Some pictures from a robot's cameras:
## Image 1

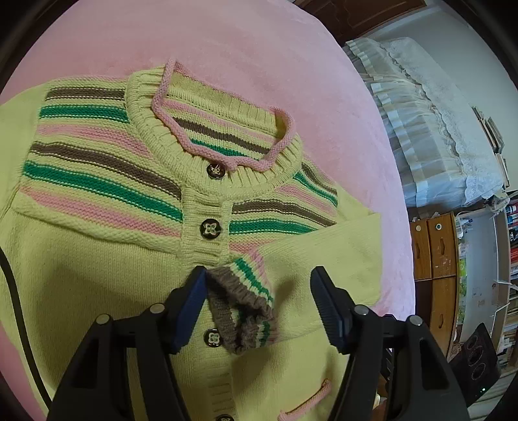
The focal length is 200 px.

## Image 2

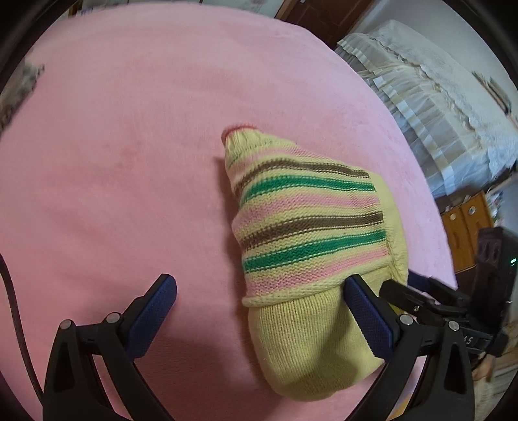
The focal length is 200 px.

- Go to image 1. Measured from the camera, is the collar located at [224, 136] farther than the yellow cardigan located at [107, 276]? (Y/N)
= Y
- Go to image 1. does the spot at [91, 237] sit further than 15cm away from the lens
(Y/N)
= N
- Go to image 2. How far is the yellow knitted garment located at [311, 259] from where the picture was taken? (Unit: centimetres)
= 11.8
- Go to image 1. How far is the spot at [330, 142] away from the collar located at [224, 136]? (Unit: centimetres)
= 16.7
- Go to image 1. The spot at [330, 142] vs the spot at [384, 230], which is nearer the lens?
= spot at [330, 142]
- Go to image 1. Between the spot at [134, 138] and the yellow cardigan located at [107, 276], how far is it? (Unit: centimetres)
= 7.9
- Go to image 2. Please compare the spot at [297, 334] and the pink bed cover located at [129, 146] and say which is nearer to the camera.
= spot at [297, 334]
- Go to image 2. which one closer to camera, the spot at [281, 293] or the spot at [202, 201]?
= spot at [281, 293]
